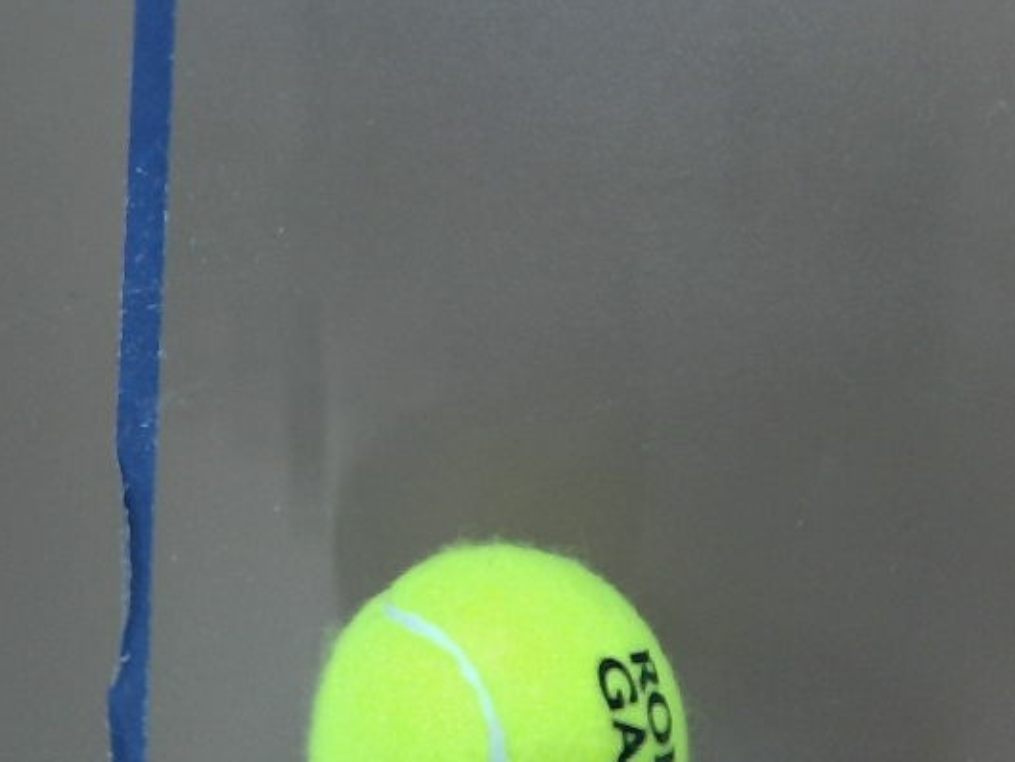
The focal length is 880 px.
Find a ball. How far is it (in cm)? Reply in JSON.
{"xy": [500, 655], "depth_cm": 14.8}
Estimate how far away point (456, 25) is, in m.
0.198
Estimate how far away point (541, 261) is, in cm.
19.8
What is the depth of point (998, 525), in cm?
19.0
